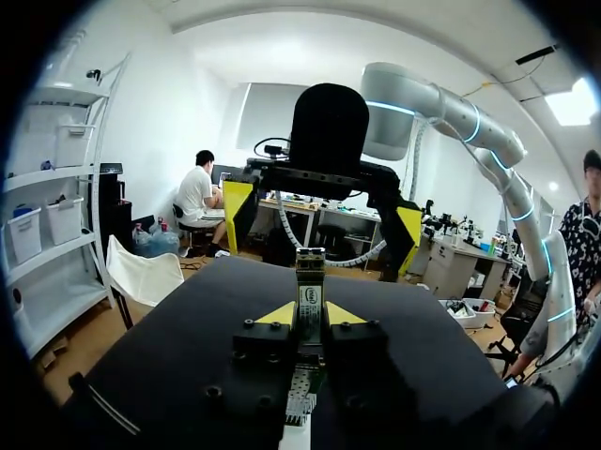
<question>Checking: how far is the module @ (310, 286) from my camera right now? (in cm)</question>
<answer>approx. 10.6 cm</answer>
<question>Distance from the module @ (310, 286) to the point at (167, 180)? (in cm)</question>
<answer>approx. 266.8 cm</answer>
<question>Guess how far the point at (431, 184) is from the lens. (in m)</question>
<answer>approx. 2.558 m</answer>
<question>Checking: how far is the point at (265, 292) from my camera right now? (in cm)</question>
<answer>approx. 42.5 cm</answer>
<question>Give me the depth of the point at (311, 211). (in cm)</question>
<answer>approx. 216.3 cm</answer>
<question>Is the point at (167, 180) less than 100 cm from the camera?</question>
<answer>no</answer>
